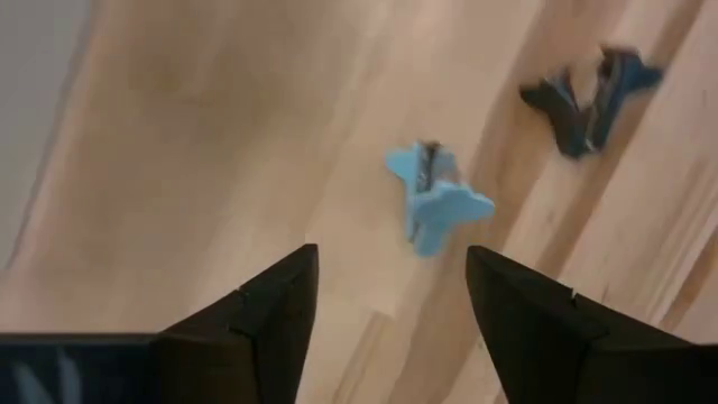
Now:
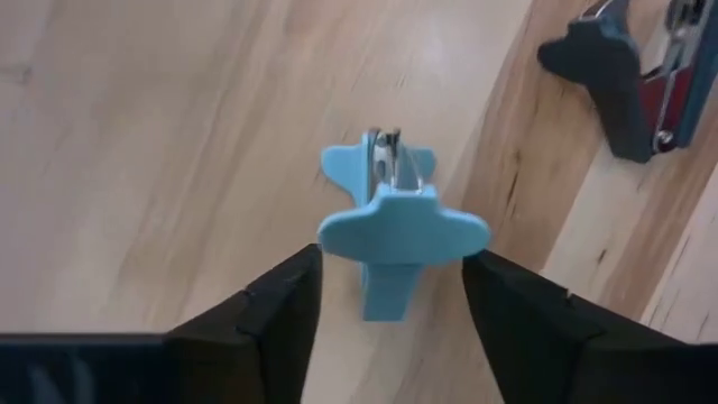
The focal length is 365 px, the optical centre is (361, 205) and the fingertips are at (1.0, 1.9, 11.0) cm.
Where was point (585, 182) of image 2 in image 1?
[544, 171]
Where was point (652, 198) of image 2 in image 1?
[582, 181]
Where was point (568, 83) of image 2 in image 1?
[537, 109]
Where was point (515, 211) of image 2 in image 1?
[500, 189]
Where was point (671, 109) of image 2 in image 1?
[593, 129]
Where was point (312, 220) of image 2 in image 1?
[379, 197]
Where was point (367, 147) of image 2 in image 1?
[416, 153]
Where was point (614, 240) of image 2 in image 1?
[558, 207]
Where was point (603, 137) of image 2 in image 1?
[555, 143]
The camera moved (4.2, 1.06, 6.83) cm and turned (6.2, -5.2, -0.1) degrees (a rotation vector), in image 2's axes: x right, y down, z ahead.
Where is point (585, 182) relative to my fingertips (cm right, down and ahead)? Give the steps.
Match in image 1: (544, 171)
Lens distortion: small
Without the rotation = (544, 171) rotated by (-6.2, 5.2, 0.1) degrees = (587, 210)
Disparity in y = 210 - 182 = 28 px
Pixels from centre = 210 - 205 = 5 px
Depth = (focal length * move down - pixels from centre * move ahead) / disparity = (365 * 1.06 - 5 * 6.83) / 28 = (386.9 - 34.15) / 28 = 352.75 / 28 = 12.6 cm
Right of the camera = (x - centre x) * depth / focal length = (585 - 361) * 12.6 / 365 = 7.7 cm
Down from the camera = (y - centre y) * depth / focal length = (182 - 205) * 12.6 / 365 = -0.8 cm
From the fingertips = (right, down, depth) - fingertips = (7.7, -0.8, 12.6) - (1.0, 1.9, 11.0) = (6.7, -2.7, 1.6) cm
If I closed now, would that point be between the fingertips? no
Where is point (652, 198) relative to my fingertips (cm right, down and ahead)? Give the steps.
Match in image 1: (582, 181)
Lens distortion: small, but there's too little parallax to triangulate reliably
Depth ≈ 13.0 cm
Right of the camera = (x - centre x) * depth / focal length = (652 - 361) * 13.0 / 365 = 10.4 cm
Down from the camera = (y - centre y) * depth / focal length = (198 - 205) * 13.0 / 365 = -0.2 cm
From the fingertips = (right, down, depth) - fingertips = (10.4, -0.2, 13.0) - (1.0, 1.9, 11.0) = (9.4, -2.1, 2.0) cm
If I closed now, would that point be between the fingertips? no
